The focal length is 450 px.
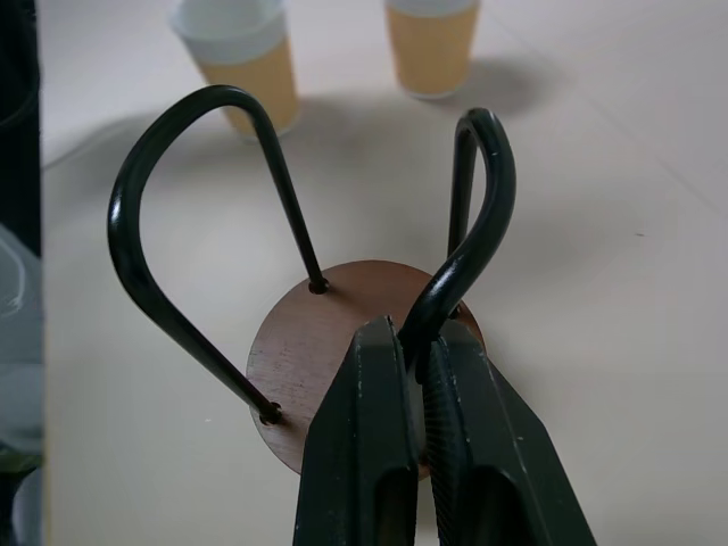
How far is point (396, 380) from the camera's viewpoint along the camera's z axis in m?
0.07

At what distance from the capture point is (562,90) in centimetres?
32.8

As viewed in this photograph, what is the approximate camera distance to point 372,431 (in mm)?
62

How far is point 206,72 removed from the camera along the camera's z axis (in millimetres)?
289

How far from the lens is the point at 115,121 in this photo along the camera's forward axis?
0.37m

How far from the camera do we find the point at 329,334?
6.41 inches

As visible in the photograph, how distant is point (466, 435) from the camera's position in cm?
6.2

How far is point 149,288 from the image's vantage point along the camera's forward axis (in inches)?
3.26

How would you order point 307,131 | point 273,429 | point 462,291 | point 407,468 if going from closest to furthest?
point 407,468 → point 462,291 → point 273,429 → point 307,131

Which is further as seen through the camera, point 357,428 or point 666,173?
point 666,173

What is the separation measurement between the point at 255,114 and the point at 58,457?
0.22 meters

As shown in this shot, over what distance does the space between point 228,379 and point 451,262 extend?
0.07 metres

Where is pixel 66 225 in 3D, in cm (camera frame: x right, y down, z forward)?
(-20.6, -3.3, 31.4)

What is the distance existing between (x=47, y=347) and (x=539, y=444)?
0.962ft

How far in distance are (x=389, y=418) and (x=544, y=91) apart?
0.33 meters

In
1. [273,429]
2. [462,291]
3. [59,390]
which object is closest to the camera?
[462,291]

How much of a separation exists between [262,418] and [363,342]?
0.278ft

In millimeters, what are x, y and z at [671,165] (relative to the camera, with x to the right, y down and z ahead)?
(197, -67, 280)

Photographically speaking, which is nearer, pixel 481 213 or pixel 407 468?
pixel 407 468

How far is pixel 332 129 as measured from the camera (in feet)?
1.08

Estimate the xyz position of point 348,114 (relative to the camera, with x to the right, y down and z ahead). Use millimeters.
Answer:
(-7, -118, 335)

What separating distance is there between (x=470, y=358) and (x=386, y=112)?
0.957 feet

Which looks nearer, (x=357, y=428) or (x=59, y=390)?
(x=357, y=428)
